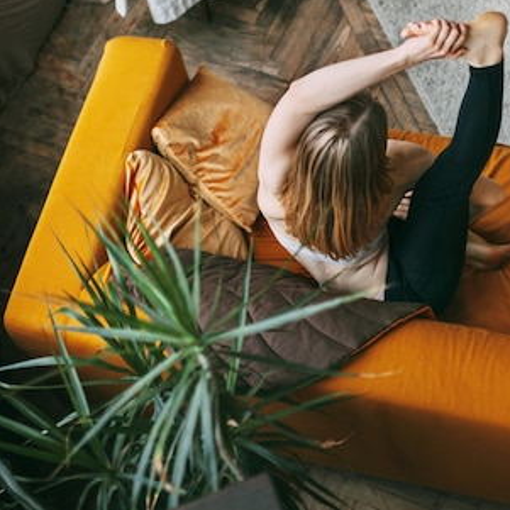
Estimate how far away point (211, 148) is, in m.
2.244
